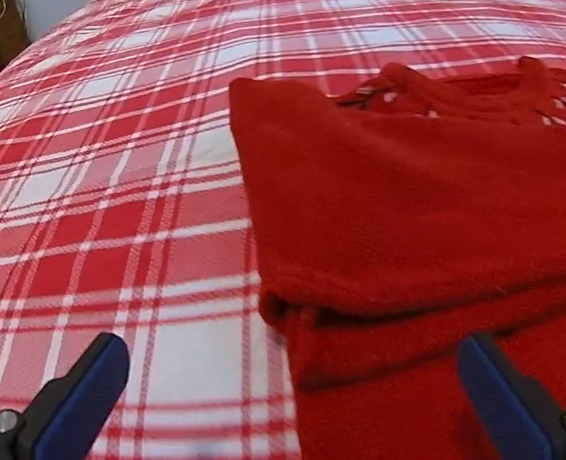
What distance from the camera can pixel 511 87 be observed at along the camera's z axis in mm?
276

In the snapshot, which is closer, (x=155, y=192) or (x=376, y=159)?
(x=376, y=159)

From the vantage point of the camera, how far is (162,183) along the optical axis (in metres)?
0.260

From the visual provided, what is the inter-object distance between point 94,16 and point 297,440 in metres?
0.943

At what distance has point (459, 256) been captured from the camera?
0.528 feet

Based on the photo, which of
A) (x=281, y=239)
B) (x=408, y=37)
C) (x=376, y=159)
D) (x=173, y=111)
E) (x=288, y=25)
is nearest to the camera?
(x=281, y=239)

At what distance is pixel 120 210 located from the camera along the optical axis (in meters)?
0.247

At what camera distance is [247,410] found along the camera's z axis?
0.149 meters

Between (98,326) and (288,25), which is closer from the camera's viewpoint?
(98,326)

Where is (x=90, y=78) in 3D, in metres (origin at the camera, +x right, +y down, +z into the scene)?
(-0.236, -0.183, 0.418)

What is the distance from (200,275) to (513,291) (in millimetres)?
151

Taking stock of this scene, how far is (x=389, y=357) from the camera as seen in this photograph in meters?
0.145

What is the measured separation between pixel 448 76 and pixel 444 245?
21.4cm

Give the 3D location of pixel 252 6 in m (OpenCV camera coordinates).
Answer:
(-0.048, -0.340, 0.535)

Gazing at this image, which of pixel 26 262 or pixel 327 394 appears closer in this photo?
pixel 327 394

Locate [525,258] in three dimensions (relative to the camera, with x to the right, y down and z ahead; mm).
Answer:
(109, 13, 155)

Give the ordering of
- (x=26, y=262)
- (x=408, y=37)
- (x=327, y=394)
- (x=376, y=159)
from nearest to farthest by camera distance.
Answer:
(x=327, y=394) < (x=376, y=159) < (x=26, y=262) < (x=408, y=37)

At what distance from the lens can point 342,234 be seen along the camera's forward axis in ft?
0.548

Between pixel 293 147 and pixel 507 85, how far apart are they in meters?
0.215

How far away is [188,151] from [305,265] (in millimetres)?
161

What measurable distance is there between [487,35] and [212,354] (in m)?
0.429

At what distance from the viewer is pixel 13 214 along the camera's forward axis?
26.4 centimetres

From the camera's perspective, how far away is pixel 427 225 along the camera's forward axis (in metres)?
0.174
